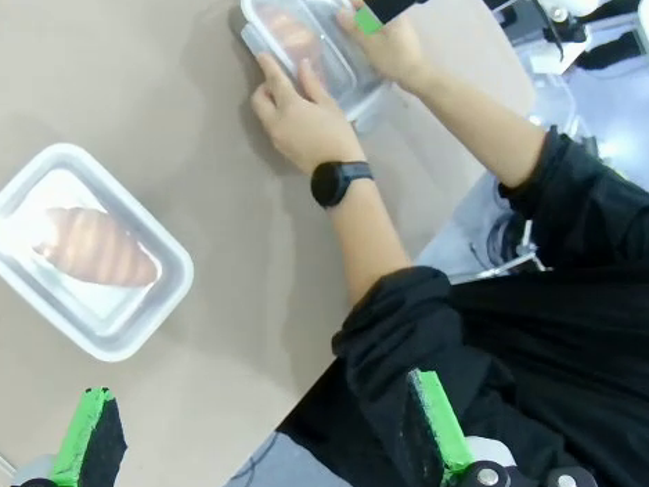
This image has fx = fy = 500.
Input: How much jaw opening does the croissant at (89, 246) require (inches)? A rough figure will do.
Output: The croissant at (89, 246): about 3 inches.
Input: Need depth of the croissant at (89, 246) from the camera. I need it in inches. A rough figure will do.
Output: Maybe 18 inches.
